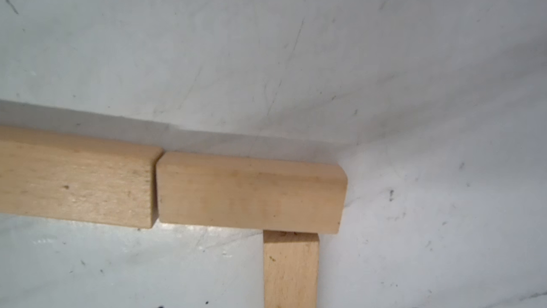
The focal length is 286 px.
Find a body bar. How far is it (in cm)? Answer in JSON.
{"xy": [249, 193], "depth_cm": 11.5}
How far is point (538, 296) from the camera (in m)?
0.16
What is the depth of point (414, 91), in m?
0.12
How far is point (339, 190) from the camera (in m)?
0.12
